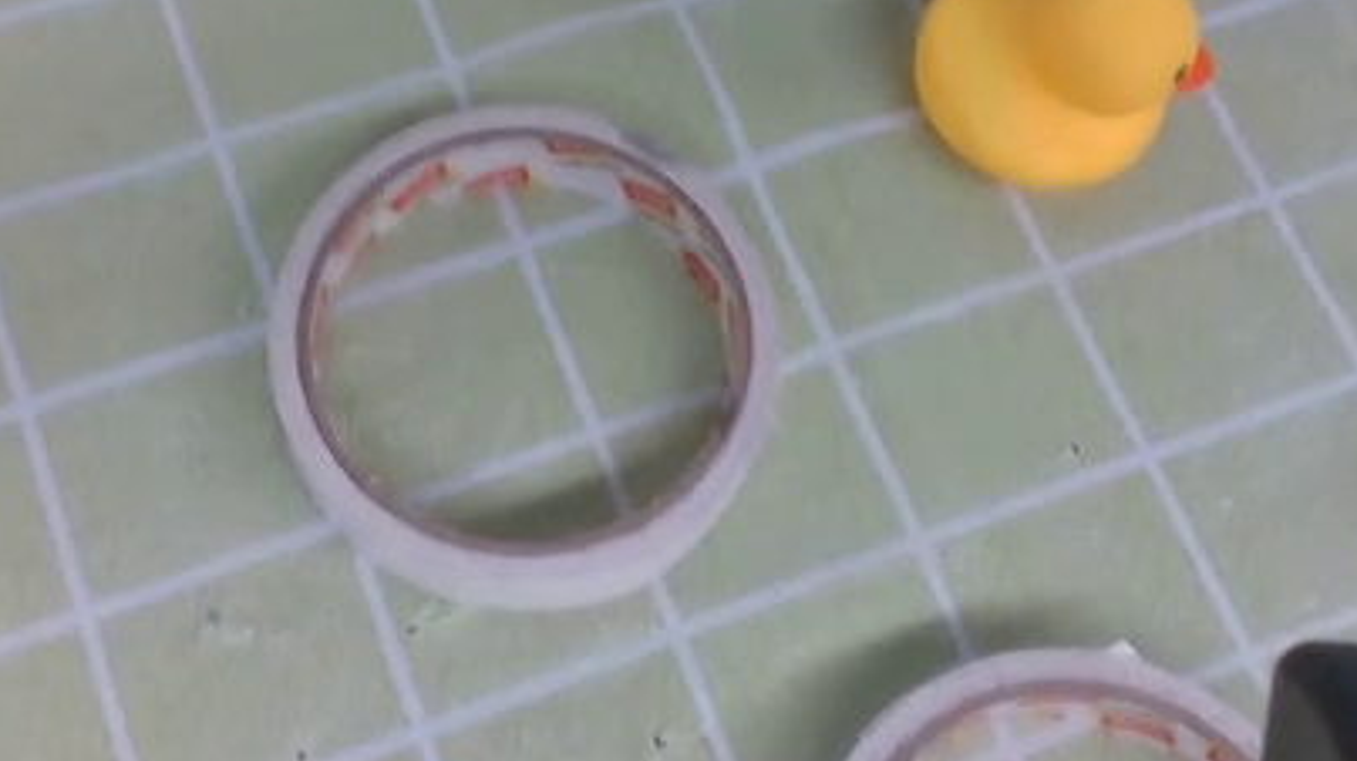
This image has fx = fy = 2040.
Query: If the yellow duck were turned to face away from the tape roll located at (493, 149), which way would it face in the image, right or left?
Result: Right
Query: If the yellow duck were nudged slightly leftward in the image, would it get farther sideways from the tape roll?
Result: No
